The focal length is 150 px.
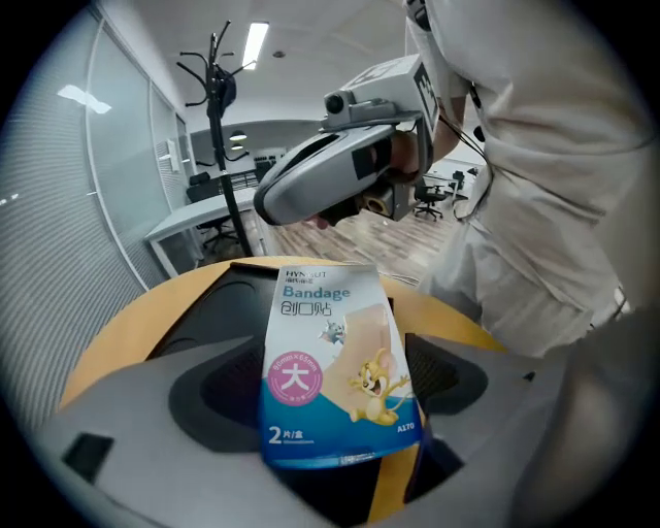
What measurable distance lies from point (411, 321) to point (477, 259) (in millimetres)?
171

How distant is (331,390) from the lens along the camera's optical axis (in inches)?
2.48

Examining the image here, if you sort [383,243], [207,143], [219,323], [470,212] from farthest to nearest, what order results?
1. [207,143]
2. [383,243]
3. [470,212]
4. [219,323]

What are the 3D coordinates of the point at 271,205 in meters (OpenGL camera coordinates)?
(-0.034, 0.031, -0.079)

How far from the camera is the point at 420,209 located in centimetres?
252.2

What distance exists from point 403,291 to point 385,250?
4.816ft

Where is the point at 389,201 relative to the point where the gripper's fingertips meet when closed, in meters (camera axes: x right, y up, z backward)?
(0.046, 0.112, -0.030)

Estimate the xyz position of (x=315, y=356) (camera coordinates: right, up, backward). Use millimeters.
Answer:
(-10, -51, -76)

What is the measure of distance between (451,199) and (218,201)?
4565mm

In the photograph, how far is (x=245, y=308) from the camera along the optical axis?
178 millimetres

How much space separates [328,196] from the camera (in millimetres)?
88

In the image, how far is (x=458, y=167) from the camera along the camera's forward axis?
9.646 ft

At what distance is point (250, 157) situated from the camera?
12.085ft

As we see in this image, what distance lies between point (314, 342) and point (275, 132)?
5347 millimetres

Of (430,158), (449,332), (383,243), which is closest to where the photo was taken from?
(430,158)

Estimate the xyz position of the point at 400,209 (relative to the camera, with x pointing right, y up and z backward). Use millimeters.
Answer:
(71, 55, -153)

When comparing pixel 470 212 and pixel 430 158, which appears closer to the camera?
pixel 430 158

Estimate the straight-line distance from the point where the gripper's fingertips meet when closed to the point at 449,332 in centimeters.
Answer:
19.5

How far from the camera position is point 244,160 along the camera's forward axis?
144.80 inches

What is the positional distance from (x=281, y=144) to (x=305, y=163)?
207.40 inches

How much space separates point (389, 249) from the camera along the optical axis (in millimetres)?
1676

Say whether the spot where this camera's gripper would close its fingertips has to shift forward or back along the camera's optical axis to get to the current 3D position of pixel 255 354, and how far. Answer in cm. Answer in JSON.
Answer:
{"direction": "back", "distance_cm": 4.2}

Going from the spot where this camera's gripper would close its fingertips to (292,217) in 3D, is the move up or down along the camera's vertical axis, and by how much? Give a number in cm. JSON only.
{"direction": "up", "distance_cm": 8.0}

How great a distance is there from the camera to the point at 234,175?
3799 mm

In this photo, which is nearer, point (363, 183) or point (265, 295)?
point (363, 183)

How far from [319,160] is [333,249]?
1.675 m

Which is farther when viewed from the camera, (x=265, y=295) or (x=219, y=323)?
(x=265, y=295)
